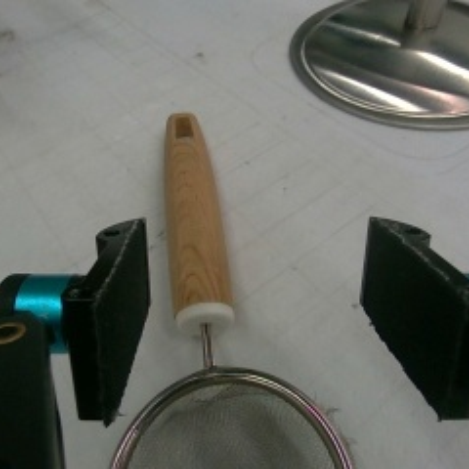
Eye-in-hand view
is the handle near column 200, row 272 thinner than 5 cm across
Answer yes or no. yes
